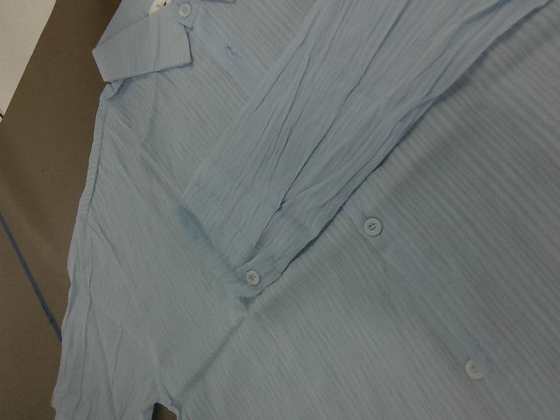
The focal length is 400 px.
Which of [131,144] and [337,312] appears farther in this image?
[131,144]

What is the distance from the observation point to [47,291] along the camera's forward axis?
0.507m

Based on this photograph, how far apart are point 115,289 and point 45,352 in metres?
0.174

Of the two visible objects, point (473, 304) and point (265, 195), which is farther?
point (265, 195)

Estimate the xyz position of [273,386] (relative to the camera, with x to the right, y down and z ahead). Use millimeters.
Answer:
(-6, 149, 339)

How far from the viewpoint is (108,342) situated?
45.0 centimetres

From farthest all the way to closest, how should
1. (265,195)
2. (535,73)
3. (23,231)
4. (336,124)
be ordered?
(23,231) → (265,195) → (336,124) → (535,73)

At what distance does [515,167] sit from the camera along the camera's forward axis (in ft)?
0.797

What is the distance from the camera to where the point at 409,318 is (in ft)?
0.915

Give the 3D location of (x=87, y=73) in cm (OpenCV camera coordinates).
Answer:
(-21.5, -15.0, 44.8)

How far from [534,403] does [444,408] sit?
0.054 metres

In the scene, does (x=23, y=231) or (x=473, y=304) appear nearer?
(x=473, y=304)

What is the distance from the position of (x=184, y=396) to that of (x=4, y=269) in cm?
34.8

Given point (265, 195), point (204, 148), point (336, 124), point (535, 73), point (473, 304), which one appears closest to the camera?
point (535, 73)

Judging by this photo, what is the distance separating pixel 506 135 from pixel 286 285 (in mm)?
189

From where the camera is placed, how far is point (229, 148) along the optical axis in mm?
351

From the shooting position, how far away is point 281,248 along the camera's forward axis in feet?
1.071

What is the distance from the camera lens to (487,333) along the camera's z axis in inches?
10.04

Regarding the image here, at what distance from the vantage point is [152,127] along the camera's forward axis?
39.8 centimetres

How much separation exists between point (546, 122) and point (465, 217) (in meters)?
0.071

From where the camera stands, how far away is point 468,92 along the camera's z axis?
253 mm

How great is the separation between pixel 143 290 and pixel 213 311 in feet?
0.311

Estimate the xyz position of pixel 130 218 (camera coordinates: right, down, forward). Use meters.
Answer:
(-0.157, 0.010, 0.421)
